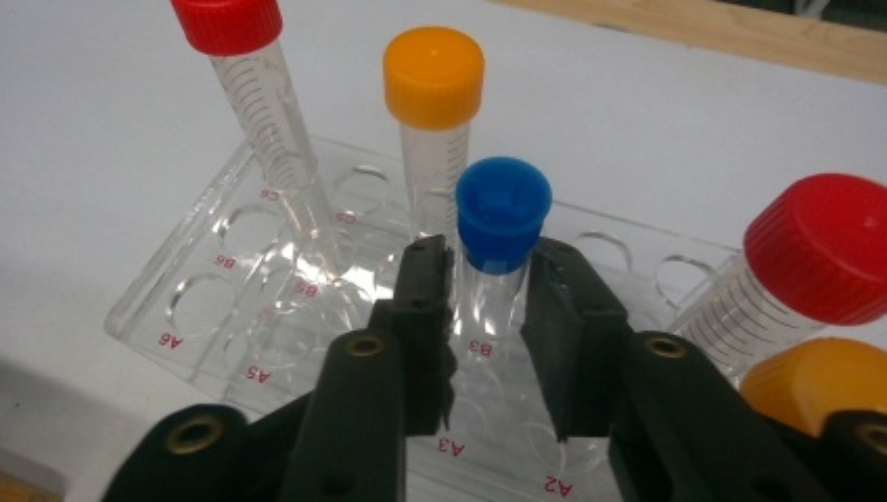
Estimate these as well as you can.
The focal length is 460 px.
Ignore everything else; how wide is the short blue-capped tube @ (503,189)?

12 mm

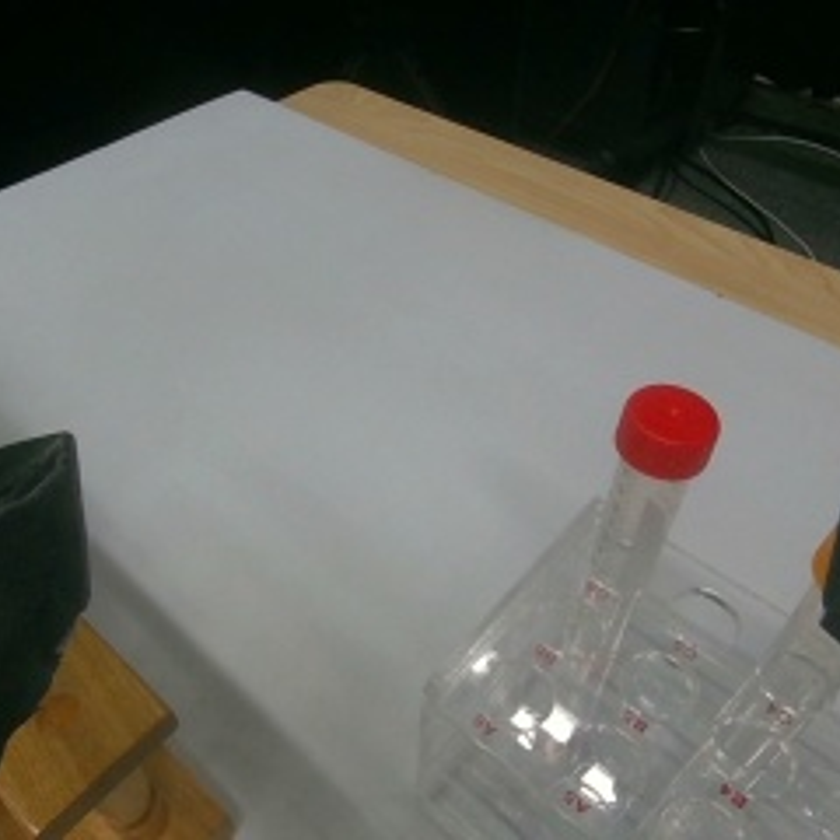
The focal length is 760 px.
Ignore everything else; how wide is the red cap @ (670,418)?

19 mm

